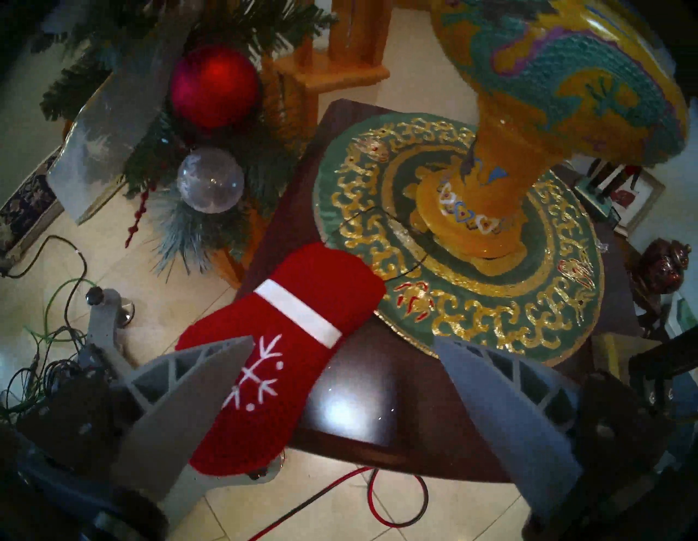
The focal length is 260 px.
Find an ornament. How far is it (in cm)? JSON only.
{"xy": [209, 179], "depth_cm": 28.7}
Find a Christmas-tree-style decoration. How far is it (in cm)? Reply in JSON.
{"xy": [224, 108], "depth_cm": 19.0}
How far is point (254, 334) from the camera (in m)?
0.127
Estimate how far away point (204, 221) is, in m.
0.346
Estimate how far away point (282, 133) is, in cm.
27.5
